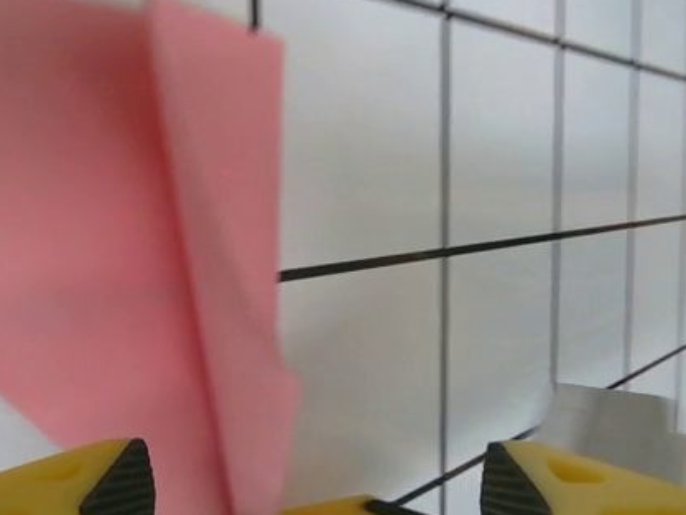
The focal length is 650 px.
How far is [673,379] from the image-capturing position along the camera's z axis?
501 mm

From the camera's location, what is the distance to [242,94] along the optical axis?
7.76 inches

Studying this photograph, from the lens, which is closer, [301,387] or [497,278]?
[301,387]

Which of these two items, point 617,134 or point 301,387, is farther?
point 617,134

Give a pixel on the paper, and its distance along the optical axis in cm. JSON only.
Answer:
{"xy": [115, 247], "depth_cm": 17.2}

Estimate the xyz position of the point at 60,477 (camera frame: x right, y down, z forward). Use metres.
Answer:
(-0.034, 0.027, 0.077)

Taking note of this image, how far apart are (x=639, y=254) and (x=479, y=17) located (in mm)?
225

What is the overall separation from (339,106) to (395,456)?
0.462 ft

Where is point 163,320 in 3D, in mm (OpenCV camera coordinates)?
(-51, 18, 185)

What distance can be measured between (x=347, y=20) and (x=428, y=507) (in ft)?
0.666

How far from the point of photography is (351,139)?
233 millimetres

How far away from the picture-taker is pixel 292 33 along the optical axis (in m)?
0.209

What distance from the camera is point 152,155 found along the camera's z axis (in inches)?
6.98

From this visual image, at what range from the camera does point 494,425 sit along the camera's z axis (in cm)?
32.0

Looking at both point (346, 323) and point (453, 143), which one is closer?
point (346, 323)

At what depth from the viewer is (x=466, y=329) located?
29.6 cm

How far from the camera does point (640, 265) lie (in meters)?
0.438

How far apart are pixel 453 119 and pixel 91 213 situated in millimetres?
164
